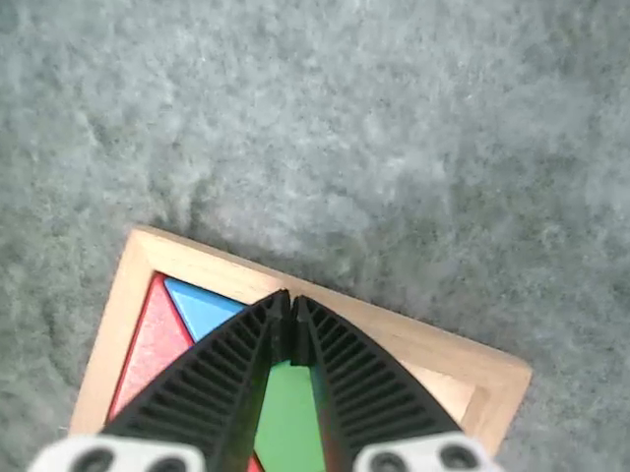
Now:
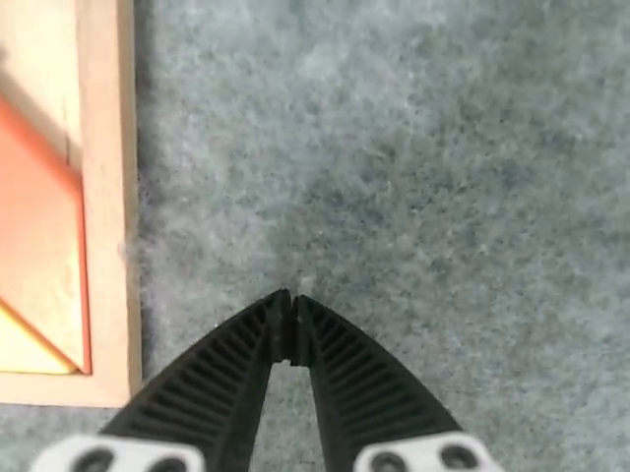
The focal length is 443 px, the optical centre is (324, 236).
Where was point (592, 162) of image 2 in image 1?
out of view
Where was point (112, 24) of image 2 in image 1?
[494, 440]
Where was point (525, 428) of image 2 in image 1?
out of view
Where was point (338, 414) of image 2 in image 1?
on the gripper
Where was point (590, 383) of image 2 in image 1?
out of view
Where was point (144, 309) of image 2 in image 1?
out of view
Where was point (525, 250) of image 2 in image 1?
out of view
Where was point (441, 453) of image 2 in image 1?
on the gripper
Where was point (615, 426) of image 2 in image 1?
out of view
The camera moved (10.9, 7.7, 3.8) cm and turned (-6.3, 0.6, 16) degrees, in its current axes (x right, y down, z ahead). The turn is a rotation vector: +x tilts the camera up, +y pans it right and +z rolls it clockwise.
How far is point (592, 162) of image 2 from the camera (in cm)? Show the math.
Match in image 1: out of view, so can't triangulate
Depth ≈ 11.8 cm
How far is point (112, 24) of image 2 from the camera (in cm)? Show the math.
Match in image 1: (494, 440)
Lens distortion: small
With the camera's turn undone = (494, 440) rotated by (6.3, -0.6, -16) degrees = (524, 333)
Shift in x = 524 - 112 = 412 px
Pixels from centre = 524 - 324 = 200 px
Depth = (focal length × move right - pixels from centre × move ahead) / shift = (443 × 10.9 - 200 × 3.8) / 412 = (4828.7 - 760) / 412 = 4068.7 / 412 = 9.9 cm
